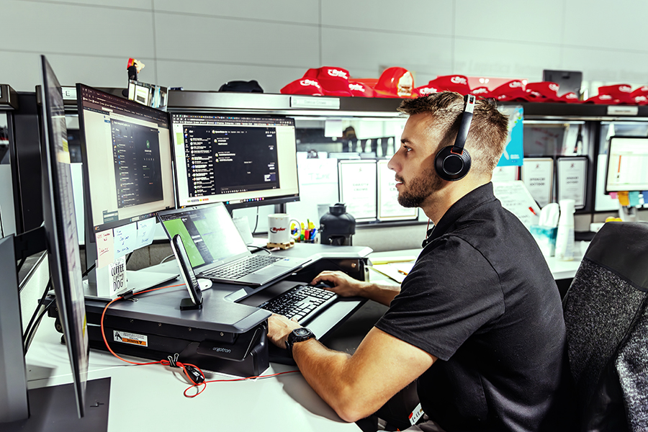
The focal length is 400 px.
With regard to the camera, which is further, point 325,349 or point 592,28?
point 592,28

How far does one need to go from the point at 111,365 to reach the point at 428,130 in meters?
0.94

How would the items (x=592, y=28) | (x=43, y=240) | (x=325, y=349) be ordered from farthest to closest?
1. (x=592, y=28)
2. (x=325, y=349)
3. (x=43, y=240)

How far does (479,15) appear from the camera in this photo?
8.30 feet

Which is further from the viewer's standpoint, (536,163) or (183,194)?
(536,163)

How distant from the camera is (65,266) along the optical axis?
491mm

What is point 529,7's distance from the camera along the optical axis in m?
2.61

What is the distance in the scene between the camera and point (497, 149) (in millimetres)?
1041

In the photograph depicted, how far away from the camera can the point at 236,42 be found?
2230 mm

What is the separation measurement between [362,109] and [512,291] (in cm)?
98

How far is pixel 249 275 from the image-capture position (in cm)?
115

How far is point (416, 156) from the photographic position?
104cm

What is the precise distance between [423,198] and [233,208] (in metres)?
0.72

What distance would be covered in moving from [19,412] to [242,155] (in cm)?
99

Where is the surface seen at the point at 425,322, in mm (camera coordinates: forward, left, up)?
(720, -184, -194)

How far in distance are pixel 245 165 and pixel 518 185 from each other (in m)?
1.44

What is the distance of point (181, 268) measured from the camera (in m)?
0.91

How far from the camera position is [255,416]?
0.71 meters

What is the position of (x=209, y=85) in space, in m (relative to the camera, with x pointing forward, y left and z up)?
(2.23, 0.64, 0.73)

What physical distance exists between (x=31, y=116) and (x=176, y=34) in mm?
1117

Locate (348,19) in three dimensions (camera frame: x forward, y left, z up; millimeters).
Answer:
(2350, -142, 1163)

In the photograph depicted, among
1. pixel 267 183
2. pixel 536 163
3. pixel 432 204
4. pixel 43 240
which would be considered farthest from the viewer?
pixel 536 163

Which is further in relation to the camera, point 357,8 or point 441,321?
point 357,8
